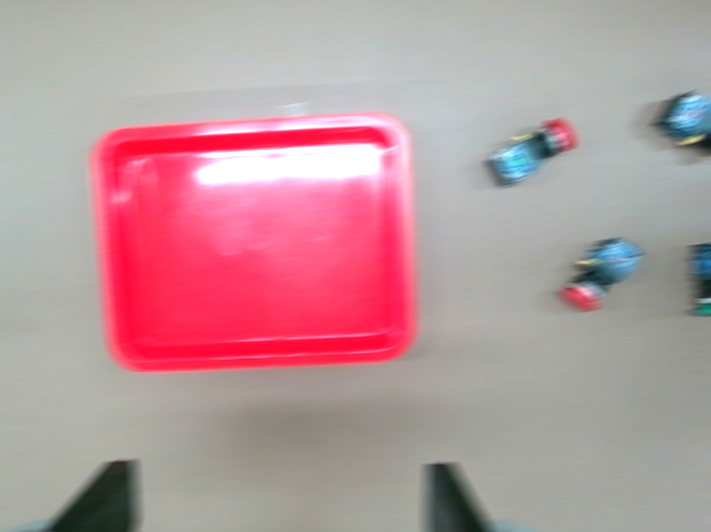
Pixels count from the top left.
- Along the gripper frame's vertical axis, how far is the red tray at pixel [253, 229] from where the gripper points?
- 9.2 centimeters up.
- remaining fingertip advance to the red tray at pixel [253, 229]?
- 39.7 centimeters.
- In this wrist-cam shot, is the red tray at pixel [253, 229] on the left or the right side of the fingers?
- Left.
